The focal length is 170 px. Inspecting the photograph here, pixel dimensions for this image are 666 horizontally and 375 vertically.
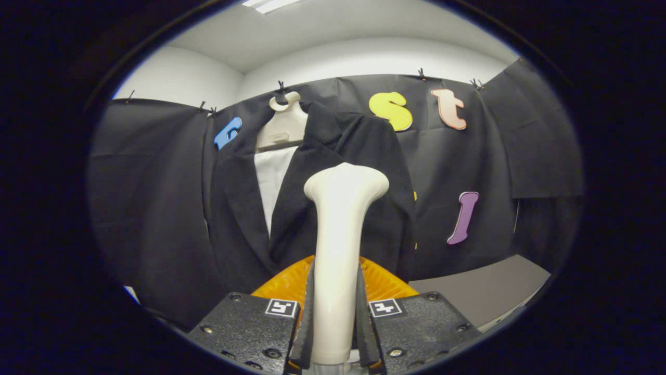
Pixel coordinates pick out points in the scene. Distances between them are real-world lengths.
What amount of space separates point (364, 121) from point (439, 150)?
1.821ft

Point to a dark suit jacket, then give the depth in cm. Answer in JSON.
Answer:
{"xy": [386, 226], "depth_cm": 23.7}

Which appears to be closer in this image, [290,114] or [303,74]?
[290,114]

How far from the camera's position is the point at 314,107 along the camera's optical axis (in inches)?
10.76

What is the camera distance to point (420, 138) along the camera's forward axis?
0.668m

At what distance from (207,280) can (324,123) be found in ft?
3.869

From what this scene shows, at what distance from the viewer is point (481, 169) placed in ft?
2.029

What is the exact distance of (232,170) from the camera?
27.4cm

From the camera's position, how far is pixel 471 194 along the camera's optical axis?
63.9 cm

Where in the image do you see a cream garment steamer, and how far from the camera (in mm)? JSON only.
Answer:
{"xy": [338, 245], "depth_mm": 118}

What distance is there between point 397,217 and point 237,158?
304mm

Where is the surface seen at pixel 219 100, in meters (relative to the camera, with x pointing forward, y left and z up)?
(1.271, 1.309, 1.196)

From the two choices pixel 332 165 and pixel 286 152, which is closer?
pixel 332 165

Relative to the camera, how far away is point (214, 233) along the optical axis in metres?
0.284

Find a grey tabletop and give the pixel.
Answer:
(484, 291)

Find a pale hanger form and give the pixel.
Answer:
(283, 125)

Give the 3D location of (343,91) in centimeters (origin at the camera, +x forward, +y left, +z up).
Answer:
(71.9, -3.3, 60.0)

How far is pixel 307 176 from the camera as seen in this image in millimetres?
248

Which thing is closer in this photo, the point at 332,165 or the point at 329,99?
the point at 332,165

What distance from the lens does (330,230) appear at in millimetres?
124

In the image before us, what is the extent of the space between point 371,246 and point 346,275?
0.464ft
